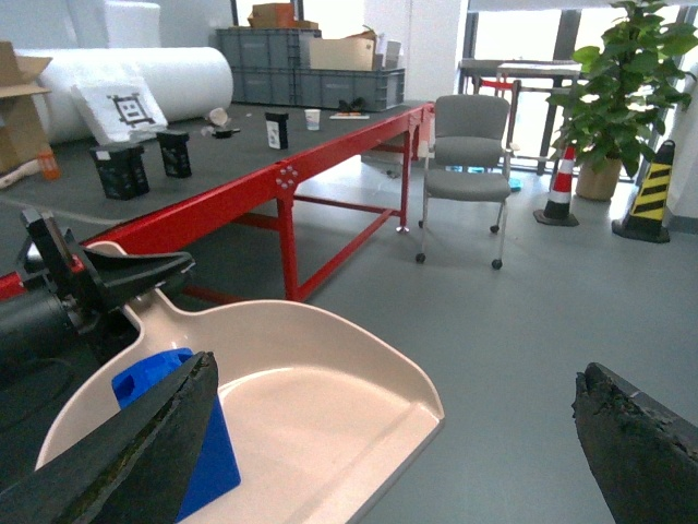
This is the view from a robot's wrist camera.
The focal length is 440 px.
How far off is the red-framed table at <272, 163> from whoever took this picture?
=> Close to 1420 mm.
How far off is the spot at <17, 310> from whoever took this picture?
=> Close to 289 mm.
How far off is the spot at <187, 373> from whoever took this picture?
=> Close to 86 mm.
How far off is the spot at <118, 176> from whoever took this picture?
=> Close to 1073 mm.
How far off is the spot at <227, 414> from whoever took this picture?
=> Close to 307 mm.
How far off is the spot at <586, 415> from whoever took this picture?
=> Close to 97 mm.
